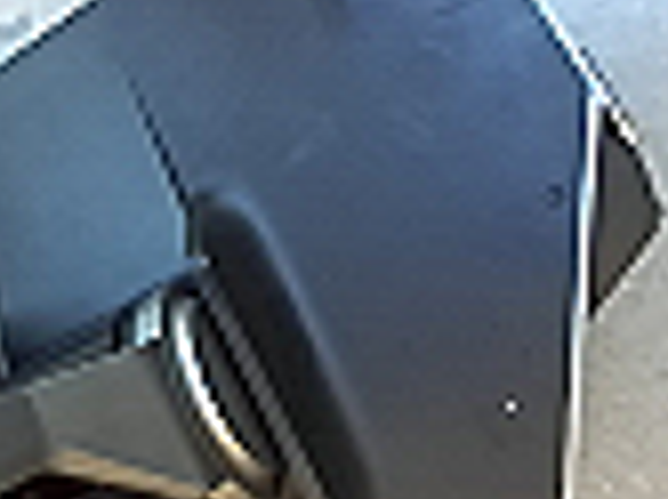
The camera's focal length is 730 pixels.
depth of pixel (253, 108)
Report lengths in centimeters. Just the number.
44.1
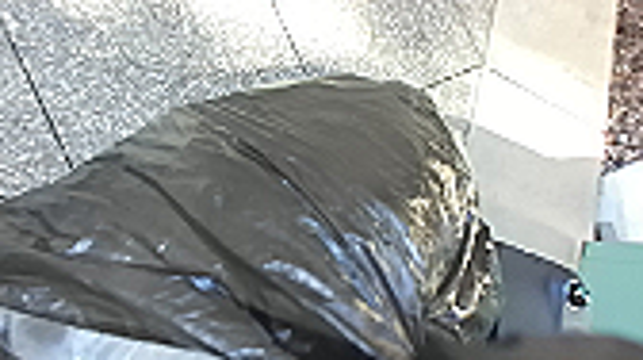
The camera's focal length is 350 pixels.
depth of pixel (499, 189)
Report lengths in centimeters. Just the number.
103.9
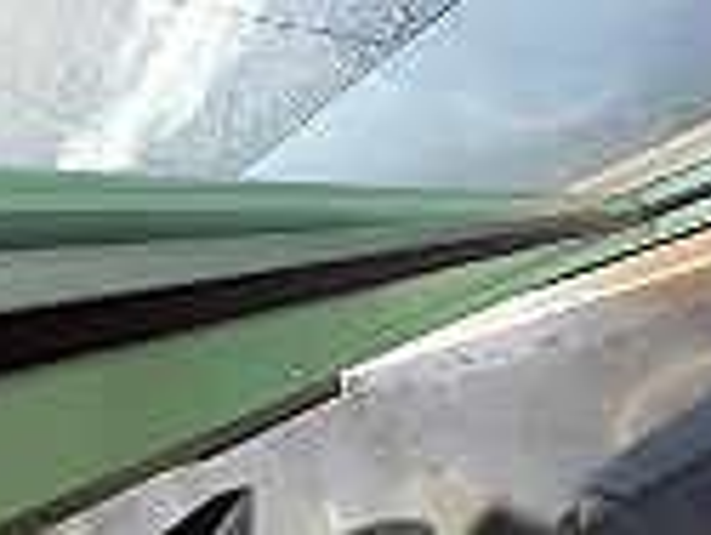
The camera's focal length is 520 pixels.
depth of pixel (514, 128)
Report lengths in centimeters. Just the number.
106.2
